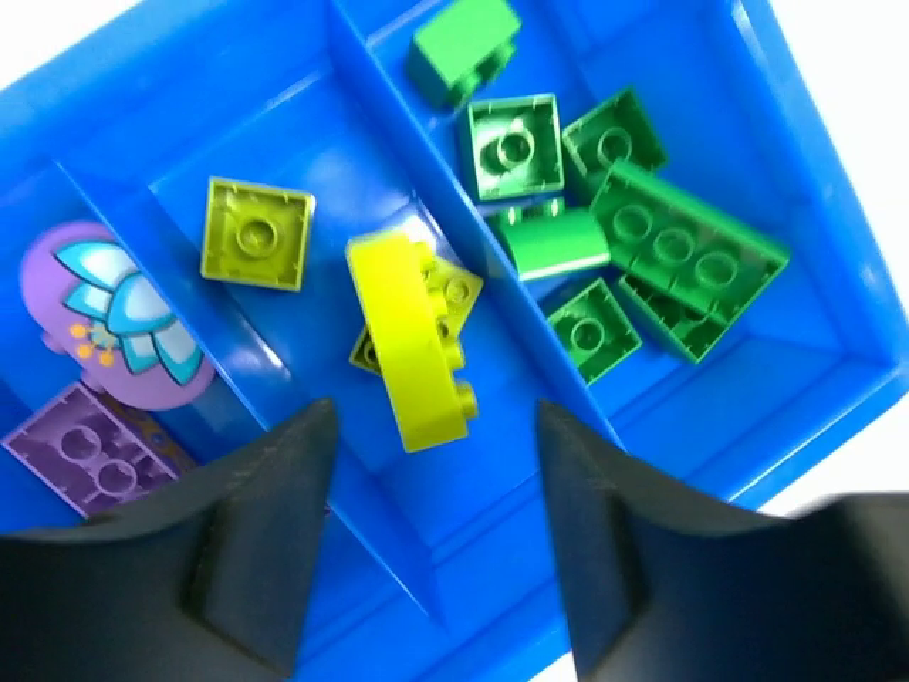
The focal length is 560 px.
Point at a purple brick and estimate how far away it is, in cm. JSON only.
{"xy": [77, 446], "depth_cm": 18.3}
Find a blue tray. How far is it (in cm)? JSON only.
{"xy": [289, 93], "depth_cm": 19.2}
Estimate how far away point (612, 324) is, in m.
0.21
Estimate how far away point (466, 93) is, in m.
0.19
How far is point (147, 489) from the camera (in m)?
0.19
